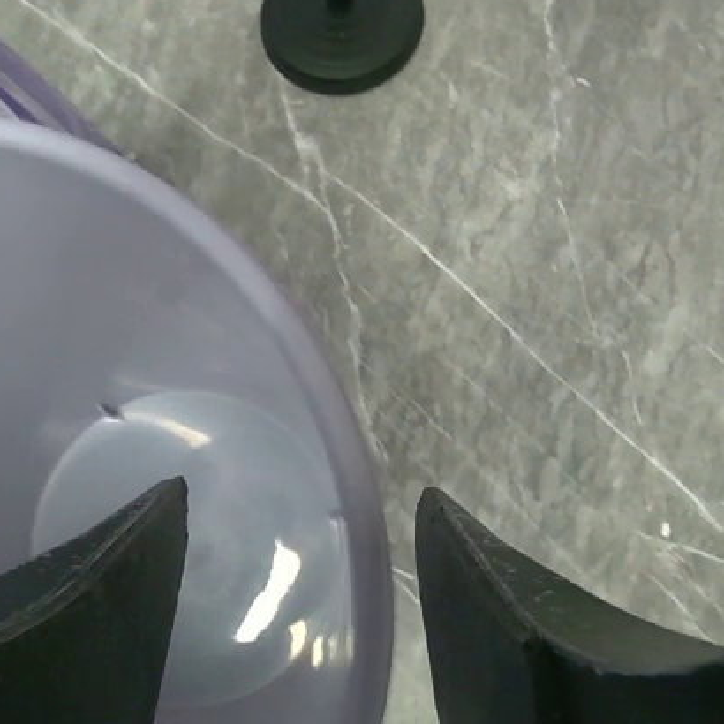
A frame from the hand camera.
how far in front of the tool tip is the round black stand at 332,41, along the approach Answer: Approximately 15.6 in.
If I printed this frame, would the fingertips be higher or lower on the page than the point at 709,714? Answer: Higher.
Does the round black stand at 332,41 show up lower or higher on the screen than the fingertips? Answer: Higher.
